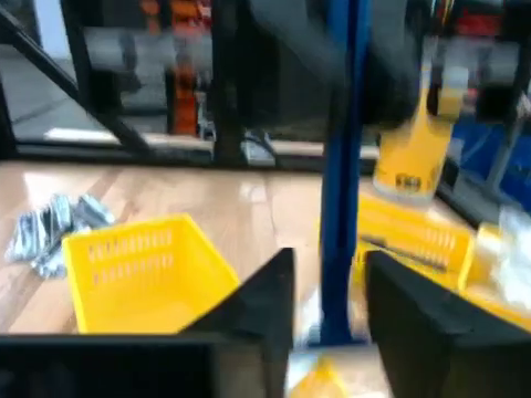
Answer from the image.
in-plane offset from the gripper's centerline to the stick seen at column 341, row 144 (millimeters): 2 to the right, 37 up
